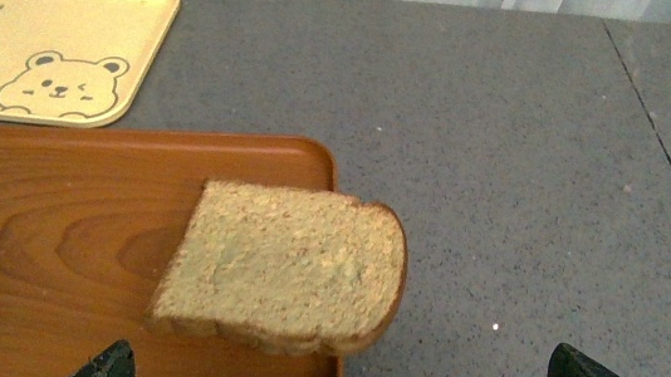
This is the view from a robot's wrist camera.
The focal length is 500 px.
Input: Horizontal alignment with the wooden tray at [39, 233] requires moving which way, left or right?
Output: Hmm, left.
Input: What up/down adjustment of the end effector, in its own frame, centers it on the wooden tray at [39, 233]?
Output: The gripper should go 95mm down.
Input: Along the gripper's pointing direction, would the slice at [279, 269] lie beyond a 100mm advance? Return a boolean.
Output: True
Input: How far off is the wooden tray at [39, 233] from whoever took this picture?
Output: Close to 342mm.
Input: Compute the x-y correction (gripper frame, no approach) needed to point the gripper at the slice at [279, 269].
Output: Move the gripper 21mm left and 92mm down.
